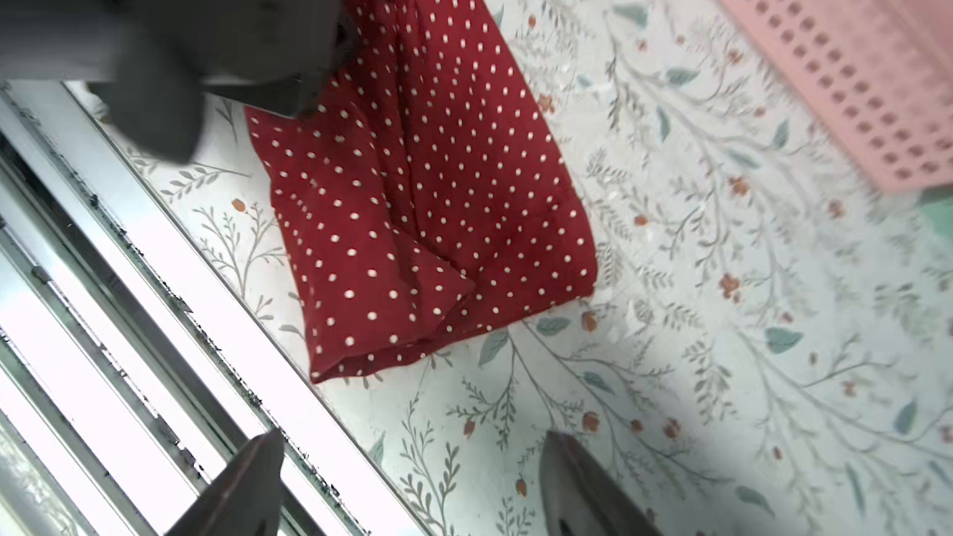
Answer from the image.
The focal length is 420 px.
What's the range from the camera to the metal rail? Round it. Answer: About 24cm
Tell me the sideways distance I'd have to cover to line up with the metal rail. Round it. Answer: Left: 16cm
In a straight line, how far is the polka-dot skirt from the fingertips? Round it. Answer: About 20cm
